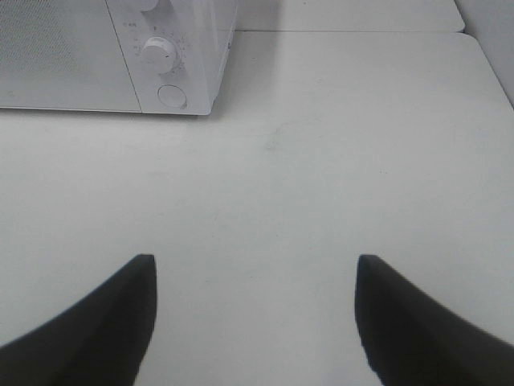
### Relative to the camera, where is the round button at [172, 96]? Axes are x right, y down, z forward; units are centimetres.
(-10.7, -10.2, 50.8)

